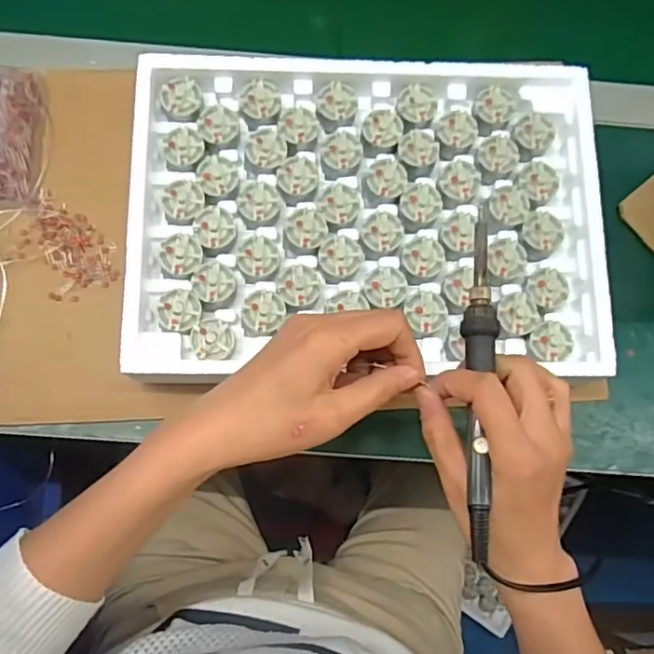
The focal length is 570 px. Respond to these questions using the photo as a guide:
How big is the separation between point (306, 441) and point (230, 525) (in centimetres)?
36.8

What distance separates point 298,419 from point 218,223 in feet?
0.62

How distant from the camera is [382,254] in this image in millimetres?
436

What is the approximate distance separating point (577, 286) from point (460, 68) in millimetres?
190

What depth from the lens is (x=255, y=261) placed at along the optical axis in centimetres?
41.7

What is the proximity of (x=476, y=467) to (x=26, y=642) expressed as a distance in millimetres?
270

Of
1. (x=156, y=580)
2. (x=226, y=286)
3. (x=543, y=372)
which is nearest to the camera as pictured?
(x=543, y=372)

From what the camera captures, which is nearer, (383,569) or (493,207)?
(493,207)

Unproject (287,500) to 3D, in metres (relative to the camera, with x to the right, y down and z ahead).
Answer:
(-0.073, 0.315, 0.989)

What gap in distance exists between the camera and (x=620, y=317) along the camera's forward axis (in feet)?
1.54

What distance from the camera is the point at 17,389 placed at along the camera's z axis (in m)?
0.42

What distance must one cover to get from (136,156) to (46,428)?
0.21 metres

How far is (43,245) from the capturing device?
452 mm

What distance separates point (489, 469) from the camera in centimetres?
31.7

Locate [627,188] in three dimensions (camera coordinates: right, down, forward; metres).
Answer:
(0.252, -0.113, 0.504)

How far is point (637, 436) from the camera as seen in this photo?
0.45 metres

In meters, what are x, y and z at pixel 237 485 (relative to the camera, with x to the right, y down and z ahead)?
(-0.110, 0.195, 0.668)

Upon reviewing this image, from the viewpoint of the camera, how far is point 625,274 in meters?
0.48

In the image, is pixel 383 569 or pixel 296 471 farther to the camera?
pixel 296 471

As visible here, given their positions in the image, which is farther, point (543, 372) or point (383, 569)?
point (383, 569)

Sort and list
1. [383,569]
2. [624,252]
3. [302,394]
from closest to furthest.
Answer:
1. [302,394]
2. [624,252]
3. [383,569]

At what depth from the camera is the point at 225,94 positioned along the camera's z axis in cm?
46.2

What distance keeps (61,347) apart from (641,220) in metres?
0.48
